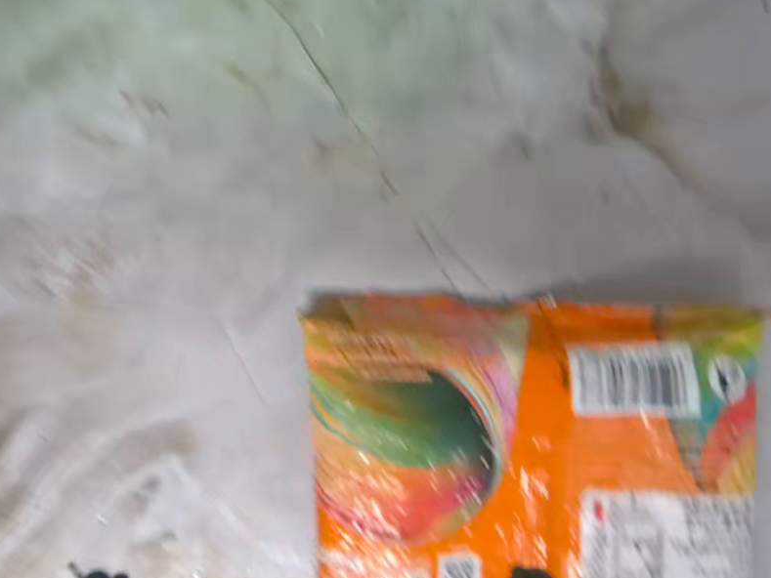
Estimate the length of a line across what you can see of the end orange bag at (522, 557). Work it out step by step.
True span ≈ 12.4 cm
Opposite edges: (321, 557), (749, 557)
Span in the image = 749 − 321 = 428 px
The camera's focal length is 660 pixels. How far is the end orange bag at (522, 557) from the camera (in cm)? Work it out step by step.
Distance = focal length × true span ÷ span in the image = 660 × 12.4 ÷ 428 = 19.1 cm
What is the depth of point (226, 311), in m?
0.219
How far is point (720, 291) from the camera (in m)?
0.207
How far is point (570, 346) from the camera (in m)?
0.190
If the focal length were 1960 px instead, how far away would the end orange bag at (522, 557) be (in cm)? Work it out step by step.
Distance = focal length × true span ÷ span in the image = 1960 × 12.4 ÷ 428 = 56.8 cm
